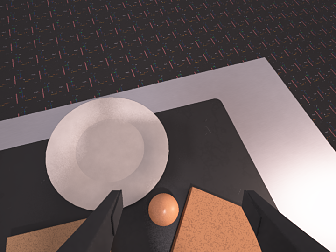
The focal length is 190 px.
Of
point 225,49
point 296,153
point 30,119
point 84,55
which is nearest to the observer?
point 30,119

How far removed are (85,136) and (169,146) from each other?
0.626 feet

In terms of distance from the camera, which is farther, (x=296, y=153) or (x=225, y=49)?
(x=225, y=49)

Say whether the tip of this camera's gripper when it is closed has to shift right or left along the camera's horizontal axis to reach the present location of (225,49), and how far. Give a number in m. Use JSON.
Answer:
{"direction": "right", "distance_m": 0.562}

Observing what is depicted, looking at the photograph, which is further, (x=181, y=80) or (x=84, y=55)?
(x=84, y=55)

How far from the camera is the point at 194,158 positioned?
0.448 metres

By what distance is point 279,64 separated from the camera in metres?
1.938

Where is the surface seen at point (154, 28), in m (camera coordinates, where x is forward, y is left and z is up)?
(1.936, 0.137, 0.968)

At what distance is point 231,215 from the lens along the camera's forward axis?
1.255ft

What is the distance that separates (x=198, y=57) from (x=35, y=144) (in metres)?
1.677

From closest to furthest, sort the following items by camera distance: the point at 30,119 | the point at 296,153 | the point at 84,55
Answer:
1. the point at 30,119
2. the point at 296,153
3. the point at 84,55

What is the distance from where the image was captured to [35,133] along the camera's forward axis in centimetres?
42.9

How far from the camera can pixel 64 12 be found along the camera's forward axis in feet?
6.166

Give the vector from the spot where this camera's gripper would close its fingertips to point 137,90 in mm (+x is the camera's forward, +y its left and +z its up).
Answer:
(357, 91, 152)

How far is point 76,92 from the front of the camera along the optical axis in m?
1.516

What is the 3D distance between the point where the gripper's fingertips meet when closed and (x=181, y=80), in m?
0.432

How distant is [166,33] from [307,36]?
1604 mm

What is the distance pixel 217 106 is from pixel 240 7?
2316mm

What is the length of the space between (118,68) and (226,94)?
1.332 m

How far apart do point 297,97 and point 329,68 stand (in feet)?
2.045

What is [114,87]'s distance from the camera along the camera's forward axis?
5.179 feet

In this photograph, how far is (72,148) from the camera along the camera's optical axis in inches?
16.46

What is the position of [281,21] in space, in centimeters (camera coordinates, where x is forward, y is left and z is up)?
(225.0, -130.9, 121.2)

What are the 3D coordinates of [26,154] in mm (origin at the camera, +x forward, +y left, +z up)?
(407, 296, -60)

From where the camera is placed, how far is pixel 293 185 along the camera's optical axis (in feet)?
1.476
